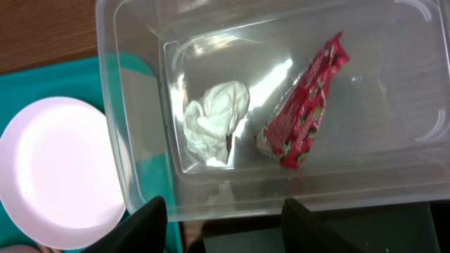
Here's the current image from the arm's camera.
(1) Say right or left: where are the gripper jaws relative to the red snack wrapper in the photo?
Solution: Left
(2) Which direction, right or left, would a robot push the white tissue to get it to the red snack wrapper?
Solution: Right
